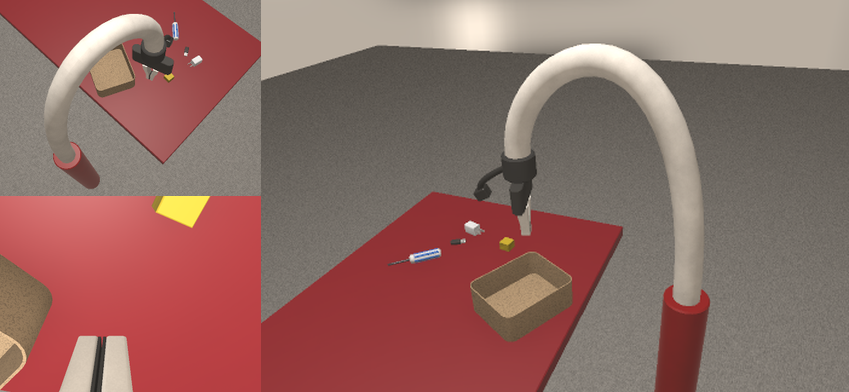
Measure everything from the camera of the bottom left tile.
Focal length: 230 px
Pointing the fingers straight at the block @ (182,197) calls for a shift of 4.4 cm to the right and 6.4 cm up.
For the fingertips to be even with the block @ (182,197), the arm must advance 5.8 cm.
